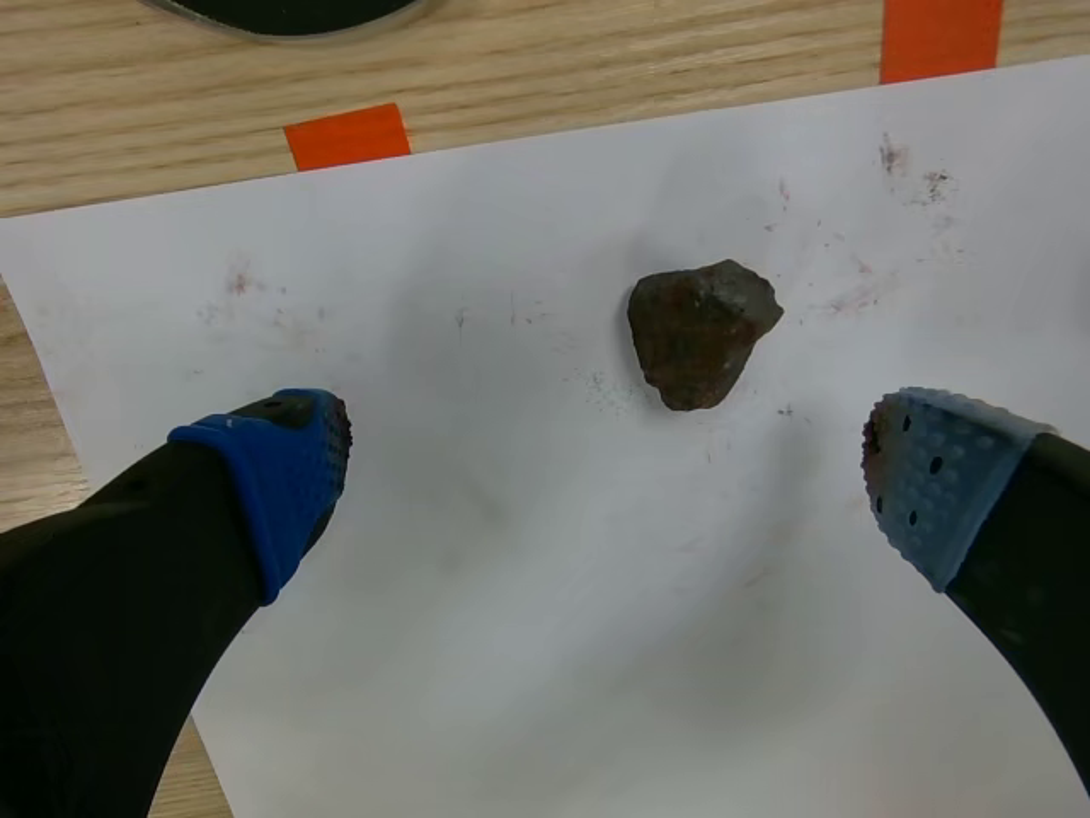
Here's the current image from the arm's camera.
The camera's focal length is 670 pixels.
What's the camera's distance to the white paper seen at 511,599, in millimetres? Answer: Its depth is about 153 mm.
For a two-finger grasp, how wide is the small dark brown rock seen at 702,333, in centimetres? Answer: Something like 2.5 cm.
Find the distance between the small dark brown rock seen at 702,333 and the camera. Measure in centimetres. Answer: Around 11.2 cm.
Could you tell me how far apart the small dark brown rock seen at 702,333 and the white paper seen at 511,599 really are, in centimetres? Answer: I'd say 7.7 cm.
